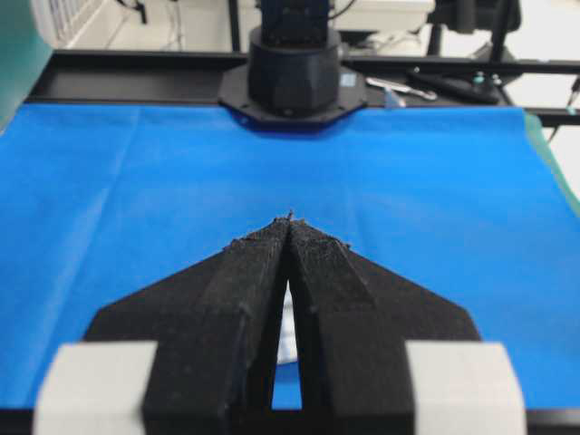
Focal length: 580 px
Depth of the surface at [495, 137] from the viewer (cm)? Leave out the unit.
75
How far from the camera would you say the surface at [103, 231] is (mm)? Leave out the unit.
585
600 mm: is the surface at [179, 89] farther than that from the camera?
yes
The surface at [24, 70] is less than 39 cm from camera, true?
no
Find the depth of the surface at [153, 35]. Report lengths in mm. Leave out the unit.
3055
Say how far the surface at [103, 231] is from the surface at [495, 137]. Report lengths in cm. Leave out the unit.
50
